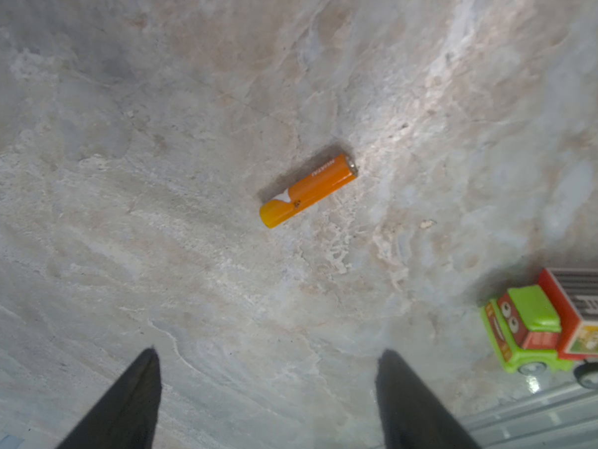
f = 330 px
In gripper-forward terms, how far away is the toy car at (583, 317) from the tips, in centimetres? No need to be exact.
3 centimetres.
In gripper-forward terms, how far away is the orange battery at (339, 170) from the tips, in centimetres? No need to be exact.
5 centimetres.
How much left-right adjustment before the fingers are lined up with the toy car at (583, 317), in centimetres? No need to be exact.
Right by 12 centimetres.
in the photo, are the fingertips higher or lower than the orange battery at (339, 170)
Lower.
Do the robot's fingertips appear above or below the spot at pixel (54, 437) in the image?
Above.
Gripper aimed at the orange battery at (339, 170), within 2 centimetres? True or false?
False.
